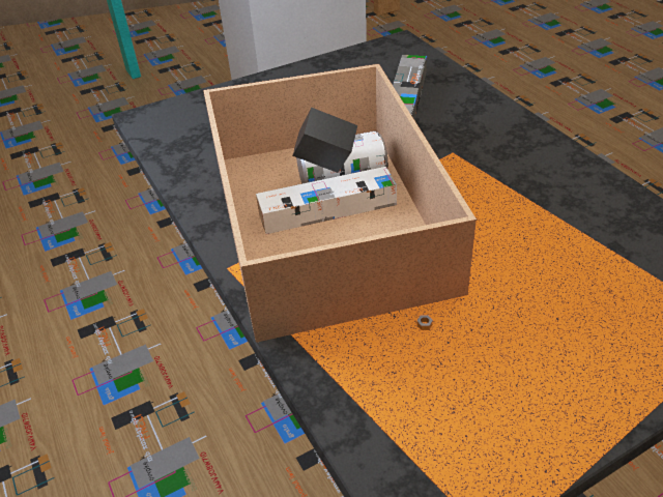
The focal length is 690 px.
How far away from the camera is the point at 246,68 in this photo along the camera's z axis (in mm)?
2193

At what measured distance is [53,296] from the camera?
6.811 feet

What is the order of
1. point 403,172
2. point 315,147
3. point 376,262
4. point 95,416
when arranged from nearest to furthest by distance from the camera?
1. point 376,262
2. point 315,147
3. point 403,172
4. point 95,416

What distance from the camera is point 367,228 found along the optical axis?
93.4cm

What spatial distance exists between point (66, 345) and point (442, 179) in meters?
1.443

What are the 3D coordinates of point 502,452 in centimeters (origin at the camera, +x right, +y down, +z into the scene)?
(16.9, 20.2, 67.4)

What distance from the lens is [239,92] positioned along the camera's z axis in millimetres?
1004

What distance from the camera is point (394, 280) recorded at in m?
0.787

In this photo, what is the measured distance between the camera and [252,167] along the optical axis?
1.053m

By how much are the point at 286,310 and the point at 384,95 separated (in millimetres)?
394

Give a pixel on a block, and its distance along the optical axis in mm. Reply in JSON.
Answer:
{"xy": [325, 140], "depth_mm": 893}

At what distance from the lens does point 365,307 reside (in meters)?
0.805

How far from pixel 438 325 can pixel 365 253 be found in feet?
0.439

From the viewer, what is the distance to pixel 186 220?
3.197ft

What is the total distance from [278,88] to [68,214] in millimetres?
1571

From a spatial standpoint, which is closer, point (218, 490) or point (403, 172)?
point (403, 172)

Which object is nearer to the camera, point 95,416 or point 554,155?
point 554,155

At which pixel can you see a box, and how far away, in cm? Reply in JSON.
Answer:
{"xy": [326, 200], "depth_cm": 92.6}

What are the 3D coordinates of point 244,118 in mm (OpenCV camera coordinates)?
(-127, -192, 1034)
